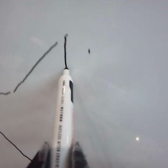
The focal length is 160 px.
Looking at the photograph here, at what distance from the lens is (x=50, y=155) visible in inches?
3.21

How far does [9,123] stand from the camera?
0.830 feet

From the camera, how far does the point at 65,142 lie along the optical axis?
0.089 m

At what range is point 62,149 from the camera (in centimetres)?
8.5

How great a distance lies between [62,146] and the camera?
0.087 metres

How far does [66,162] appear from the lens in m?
0.078

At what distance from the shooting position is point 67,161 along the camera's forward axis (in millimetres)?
79

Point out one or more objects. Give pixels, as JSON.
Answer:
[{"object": "pen", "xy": [63, 115]}, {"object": "whiteboard", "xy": [136, 87]}]

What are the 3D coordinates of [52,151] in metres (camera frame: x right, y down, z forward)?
(-0.017, 0.036, 0.084)

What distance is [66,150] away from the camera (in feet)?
0.278
